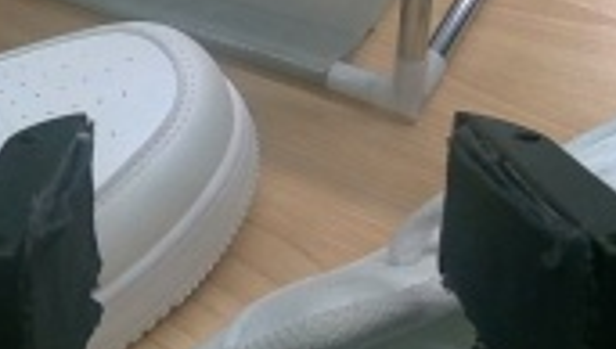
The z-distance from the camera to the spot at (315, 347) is 11.5 centimetres.
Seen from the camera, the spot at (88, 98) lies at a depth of 21.5 centimetres.
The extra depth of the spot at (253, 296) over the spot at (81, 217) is 15.1 centimetres.
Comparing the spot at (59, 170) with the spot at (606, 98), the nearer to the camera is the spot at (59, 170).
